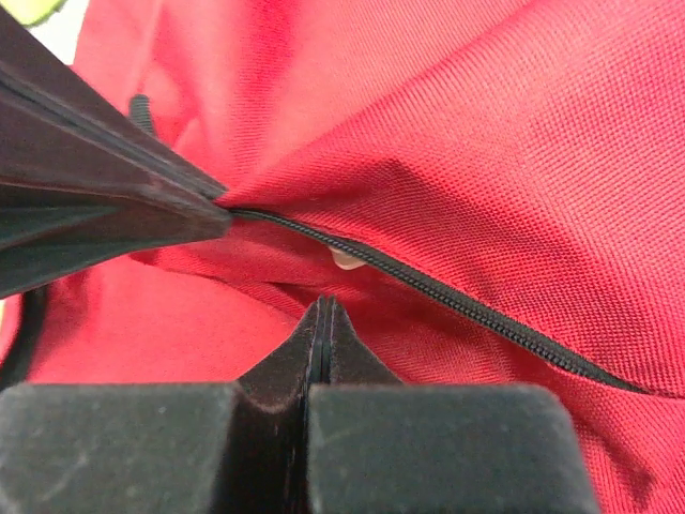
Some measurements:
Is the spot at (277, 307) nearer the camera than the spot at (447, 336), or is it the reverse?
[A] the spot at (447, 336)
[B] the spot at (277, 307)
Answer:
[A]
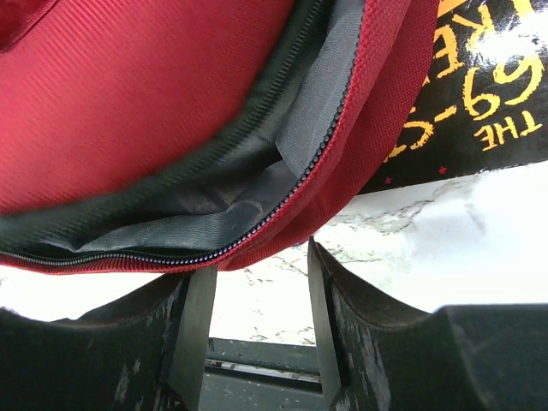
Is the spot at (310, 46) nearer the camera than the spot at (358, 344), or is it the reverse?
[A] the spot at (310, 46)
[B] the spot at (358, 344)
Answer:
[B]
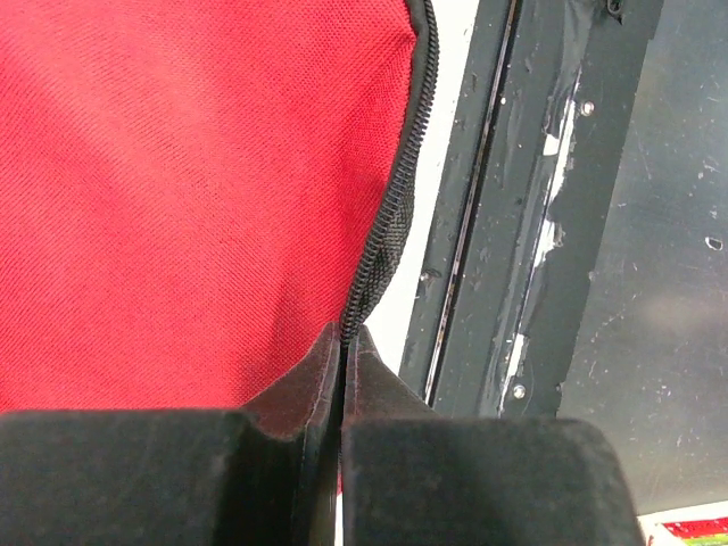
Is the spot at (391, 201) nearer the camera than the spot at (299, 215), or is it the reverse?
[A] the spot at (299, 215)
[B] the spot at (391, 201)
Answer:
[B]
